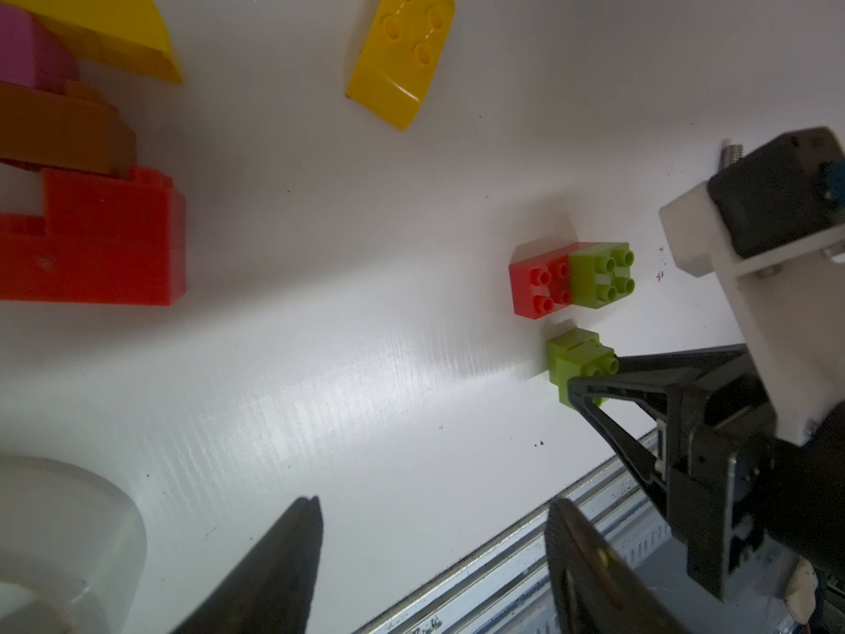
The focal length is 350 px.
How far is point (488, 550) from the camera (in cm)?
25.6
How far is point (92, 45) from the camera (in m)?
0.115
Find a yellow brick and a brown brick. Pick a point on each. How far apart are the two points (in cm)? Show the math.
Yellow brick: at (400, 59), depth ~ 15.5 cm
Brown brick: at (38, 125), depth ~ 10.3 cm
Offset in the image plane ~ 11.4 cm
Depth offset = 15.5 - 10.3 = 5.2 cm
Total distance = sqrt(offset in the image plane**2 + depth offset**2) = sqrt(11.4**2 + 5.2**2) = 12.5 cm
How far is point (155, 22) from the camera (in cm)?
11.1
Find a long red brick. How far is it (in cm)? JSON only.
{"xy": [93, 246], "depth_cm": 11.2}
